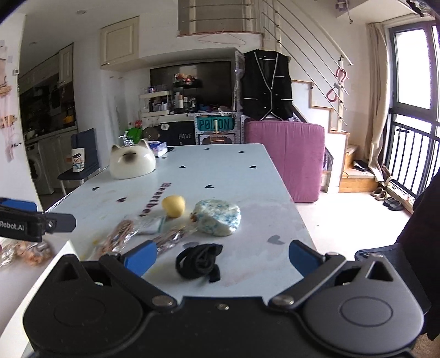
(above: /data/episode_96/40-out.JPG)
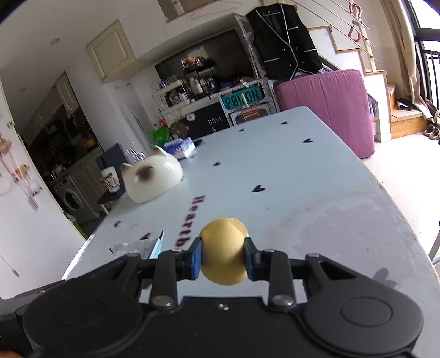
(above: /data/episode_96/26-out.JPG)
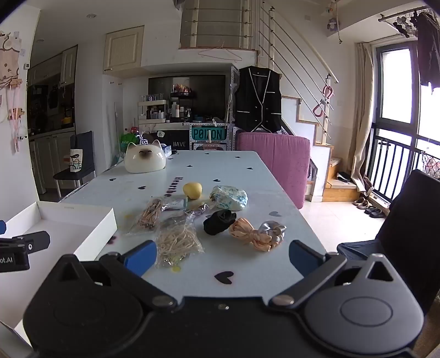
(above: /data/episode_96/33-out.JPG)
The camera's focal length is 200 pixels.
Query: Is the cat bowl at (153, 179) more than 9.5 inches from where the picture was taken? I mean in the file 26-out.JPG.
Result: Yes
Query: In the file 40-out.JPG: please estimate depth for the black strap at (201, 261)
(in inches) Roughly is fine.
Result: 11
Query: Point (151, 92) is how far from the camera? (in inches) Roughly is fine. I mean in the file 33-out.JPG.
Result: 86
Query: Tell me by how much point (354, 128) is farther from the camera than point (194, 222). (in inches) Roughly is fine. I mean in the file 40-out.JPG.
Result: 70
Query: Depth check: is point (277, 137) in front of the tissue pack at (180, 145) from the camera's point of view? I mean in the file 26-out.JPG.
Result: Yes
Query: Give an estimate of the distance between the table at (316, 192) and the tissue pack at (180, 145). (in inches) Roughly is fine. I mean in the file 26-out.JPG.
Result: 21
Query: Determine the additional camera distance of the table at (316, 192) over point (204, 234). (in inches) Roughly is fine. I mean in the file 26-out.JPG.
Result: 7
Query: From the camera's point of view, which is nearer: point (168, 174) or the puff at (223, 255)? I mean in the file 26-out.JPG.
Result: puff at (223, 255)
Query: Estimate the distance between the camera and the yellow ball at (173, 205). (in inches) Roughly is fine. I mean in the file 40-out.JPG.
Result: 16
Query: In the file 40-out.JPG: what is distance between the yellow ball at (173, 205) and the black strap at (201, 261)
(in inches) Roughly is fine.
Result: 7
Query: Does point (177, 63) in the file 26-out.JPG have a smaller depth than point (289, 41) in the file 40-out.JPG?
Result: No
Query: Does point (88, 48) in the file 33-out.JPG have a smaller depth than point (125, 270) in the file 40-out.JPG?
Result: No
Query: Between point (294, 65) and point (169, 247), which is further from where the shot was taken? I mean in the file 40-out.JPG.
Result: point (294, 65)
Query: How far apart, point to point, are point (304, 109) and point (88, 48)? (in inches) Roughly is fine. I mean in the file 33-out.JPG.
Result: 100
